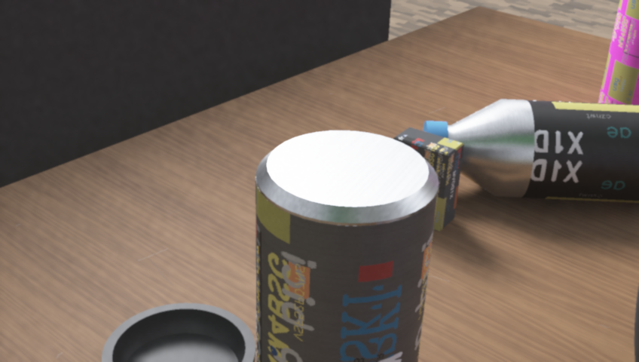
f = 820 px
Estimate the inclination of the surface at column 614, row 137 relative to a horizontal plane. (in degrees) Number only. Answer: 47
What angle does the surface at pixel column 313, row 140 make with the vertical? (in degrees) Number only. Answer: 90
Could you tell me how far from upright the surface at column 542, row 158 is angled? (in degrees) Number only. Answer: 17
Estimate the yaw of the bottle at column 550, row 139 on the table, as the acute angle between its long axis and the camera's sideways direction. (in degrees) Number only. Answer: 2
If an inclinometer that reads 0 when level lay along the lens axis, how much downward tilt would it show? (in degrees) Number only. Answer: 29
